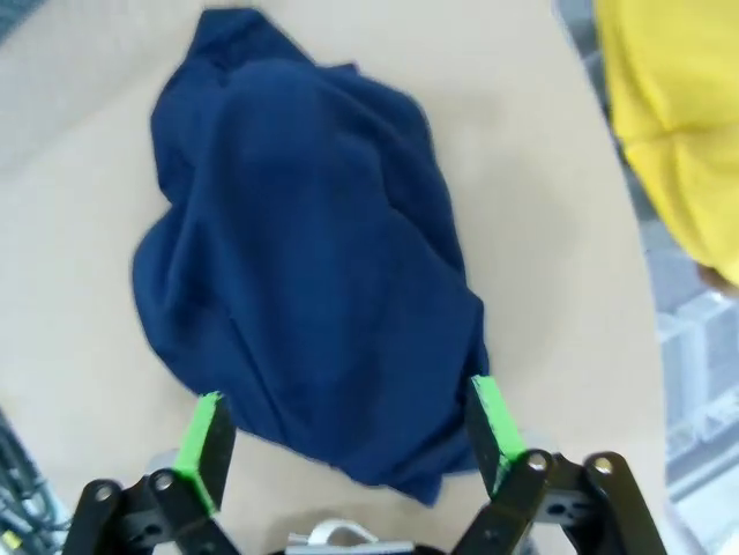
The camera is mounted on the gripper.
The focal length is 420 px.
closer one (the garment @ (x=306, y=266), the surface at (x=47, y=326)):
The garment @ (x=306, y=266)
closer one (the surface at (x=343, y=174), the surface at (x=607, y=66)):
The surface at (x=343, y=174)
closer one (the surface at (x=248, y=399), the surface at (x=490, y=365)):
The surface at (x=248, y=399)
